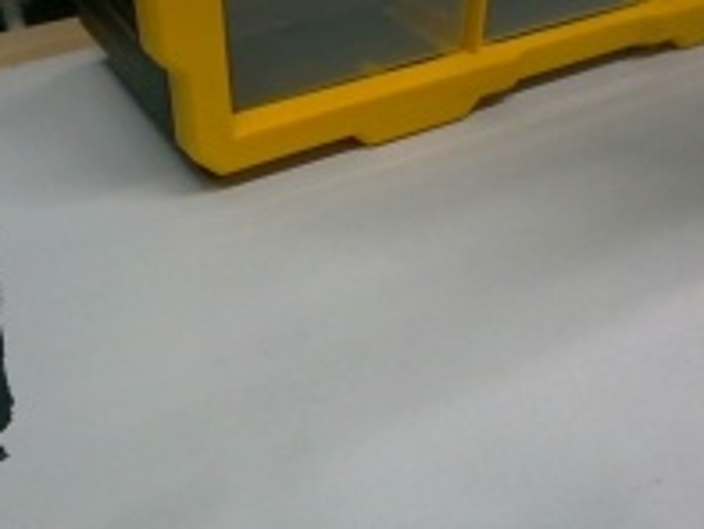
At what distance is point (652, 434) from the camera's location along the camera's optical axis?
216 millimetres

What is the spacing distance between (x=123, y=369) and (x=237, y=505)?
0.194 feet

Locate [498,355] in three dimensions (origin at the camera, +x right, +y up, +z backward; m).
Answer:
(0.044, -0.027, -0.237)

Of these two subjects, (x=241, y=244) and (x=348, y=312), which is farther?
(x=241, y=244)

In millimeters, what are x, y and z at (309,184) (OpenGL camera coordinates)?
(-17, 32, -304)

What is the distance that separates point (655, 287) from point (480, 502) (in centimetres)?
10.7

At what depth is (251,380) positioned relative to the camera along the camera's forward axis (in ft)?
0.74

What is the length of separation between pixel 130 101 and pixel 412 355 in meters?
0.20

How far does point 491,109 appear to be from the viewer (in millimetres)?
354

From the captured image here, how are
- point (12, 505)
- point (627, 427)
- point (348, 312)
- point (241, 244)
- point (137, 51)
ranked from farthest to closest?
point (137, 51) > point (241, 244) > point (348, 312) > point (627, 427) > point (12, 505)

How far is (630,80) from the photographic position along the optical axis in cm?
37.8

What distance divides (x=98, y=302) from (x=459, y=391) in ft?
0.39

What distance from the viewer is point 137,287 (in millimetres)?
256

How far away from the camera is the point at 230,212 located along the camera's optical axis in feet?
0.95

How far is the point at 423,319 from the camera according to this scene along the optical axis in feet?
0.81

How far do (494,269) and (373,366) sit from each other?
6.2cm

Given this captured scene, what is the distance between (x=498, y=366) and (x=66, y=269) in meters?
0.15

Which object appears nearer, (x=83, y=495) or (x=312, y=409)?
(x=83, y=495)

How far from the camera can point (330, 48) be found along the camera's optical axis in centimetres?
30.3

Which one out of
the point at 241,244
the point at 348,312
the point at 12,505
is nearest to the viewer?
the point at 12,505

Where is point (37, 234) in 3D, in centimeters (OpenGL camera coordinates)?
(-11.5, 1.1, -27.7)

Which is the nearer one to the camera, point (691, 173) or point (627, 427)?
point (627, 427)

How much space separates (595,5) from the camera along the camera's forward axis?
371mm
